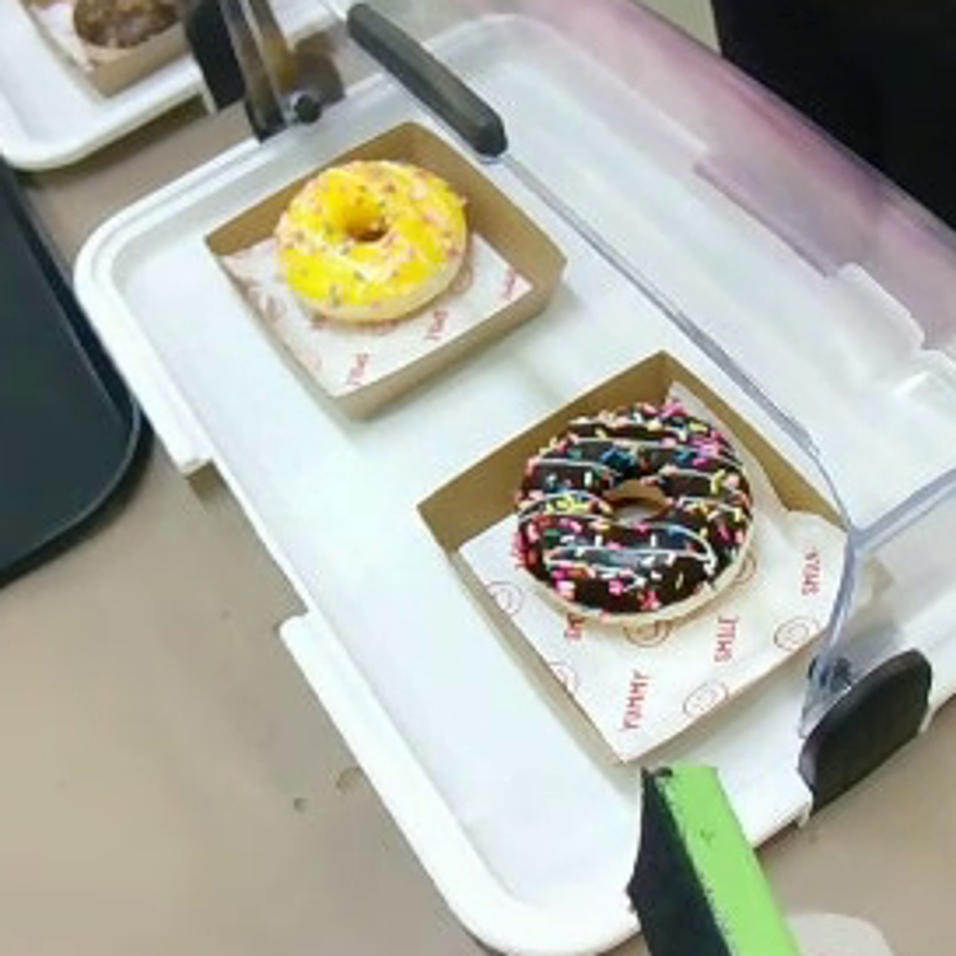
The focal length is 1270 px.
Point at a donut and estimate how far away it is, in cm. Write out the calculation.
Location: (639, 495)
Edge pixels: (516, 513), (751, 513)
Span in pixels = 751 − 516 = 235 px
Actual span ≈ 9.2 cm
Distance from the camera = focal length × actual span / span in pixels = 1270 × 9.2 / 235 = 49.7 cm
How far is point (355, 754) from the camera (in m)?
0.463
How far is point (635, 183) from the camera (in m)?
0.414
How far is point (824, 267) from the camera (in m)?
0.381
